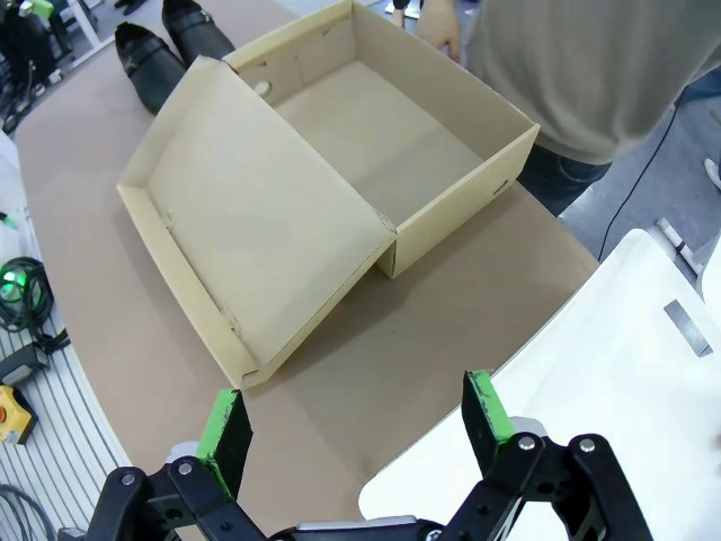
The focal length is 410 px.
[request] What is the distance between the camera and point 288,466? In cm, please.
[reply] Looks like 38.7 cm.
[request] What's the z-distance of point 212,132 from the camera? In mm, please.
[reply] Close to 440 mm.
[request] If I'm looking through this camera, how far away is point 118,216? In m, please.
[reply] That's 0.504 m.
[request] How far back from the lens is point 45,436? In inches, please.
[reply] Approximately 20.2 in.
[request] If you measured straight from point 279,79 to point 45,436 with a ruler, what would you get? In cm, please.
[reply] Around 70.0 cm, point to point.
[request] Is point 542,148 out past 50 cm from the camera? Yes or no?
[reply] Yes
